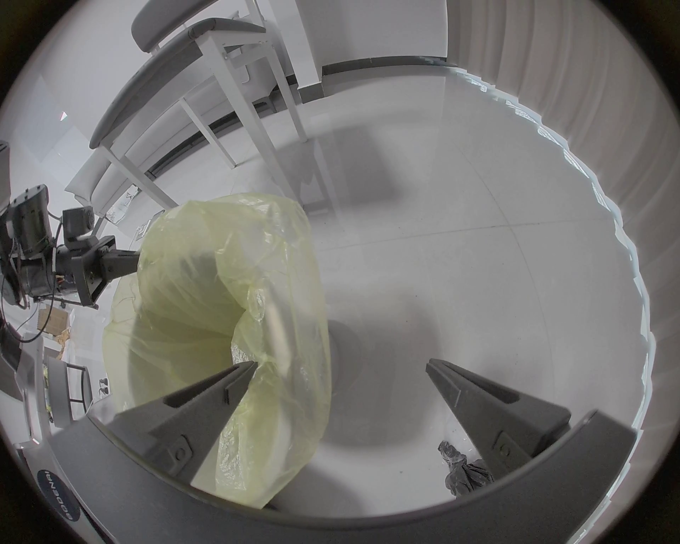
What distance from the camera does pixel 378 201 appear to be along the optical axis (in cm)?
42.3

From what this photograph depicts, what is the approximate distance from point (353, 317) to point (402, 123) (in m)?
0.71

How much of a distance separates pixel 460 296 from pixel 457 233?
13.9 centimetres

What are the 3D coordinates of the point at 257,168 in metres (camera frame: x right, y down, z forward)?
(-0.313, -0.400, 0.609)

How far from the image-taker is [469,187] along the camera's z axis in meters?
0.39

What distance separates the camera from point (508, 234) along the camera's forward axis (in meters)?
0.32

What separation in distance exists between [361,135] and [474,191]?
1.386 ft

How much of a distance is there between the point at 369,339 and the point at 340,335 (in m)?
0.05

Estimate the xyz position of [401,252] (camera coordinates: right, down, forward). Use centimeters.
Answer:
(12.5, -4.2, 36.2)

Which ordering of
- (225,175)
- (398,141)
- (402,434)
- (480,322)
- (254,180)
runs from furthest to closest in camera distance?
1. (225,175)
2. (254,180)
3. (398,141)
4. (480,322)
5. (402,434)

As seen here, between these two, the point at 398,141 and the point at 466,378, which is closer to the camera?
the point at 466,378

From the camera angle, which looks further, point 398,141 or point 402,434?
point 398,141

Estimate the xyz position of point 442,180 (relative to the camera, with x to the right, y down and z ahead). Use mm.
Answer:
(270, -243, 412)

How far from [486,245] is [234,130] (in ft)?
4.67

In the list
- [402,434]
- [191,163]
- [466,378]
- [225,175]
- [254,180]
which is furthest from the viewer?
[191,163]

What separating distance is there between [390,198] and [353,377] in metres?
0.40

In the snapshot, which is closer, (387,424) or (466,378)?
(466,378)

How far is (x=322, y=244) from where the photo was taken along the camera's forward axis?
1.338 ft

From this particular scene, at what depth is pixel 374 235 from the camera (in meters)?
0.39

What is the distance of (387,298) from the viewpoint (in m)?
0.33

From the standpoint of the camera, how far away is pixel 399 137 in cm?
51.6

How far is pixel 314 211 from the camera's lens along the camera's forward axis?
452 mm

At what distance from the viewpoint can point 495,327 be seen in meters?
0.27
